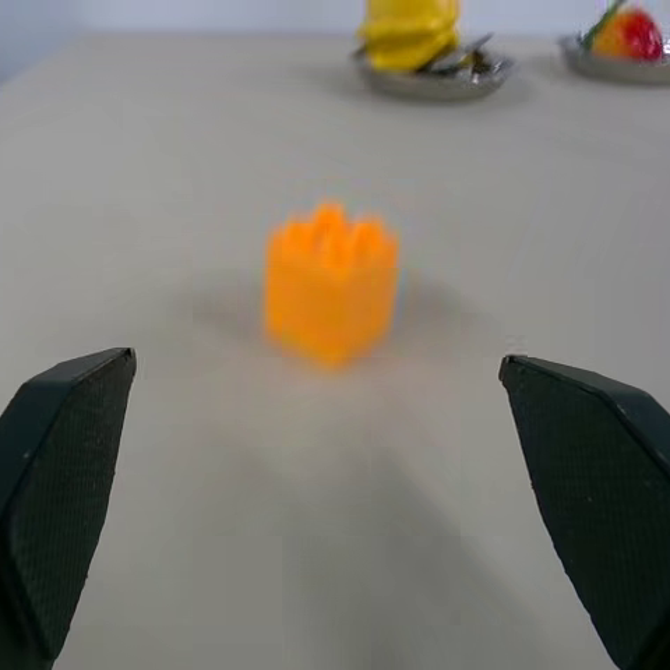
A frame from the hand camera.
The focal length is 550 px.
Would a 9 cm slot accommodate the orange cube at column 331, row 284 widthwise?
Yep.
